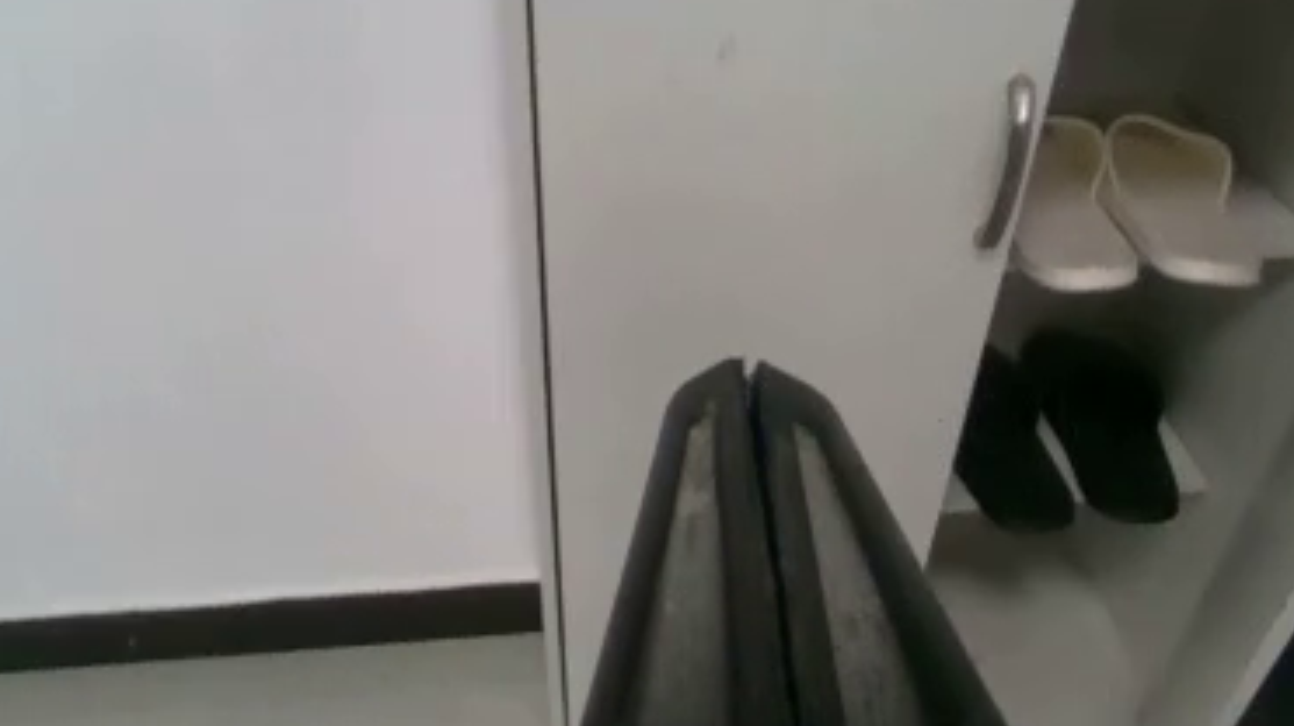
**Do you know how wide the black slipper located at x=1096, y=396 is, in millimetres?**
About 93 mm.

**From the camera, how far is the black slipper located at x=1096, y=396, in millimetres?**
About 941 mm.

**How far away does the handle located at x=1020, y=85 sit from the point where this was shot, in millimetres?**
About 548 mm.

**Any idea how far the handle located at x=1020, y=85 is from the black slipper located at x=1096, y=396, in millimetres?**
About 455 mm.

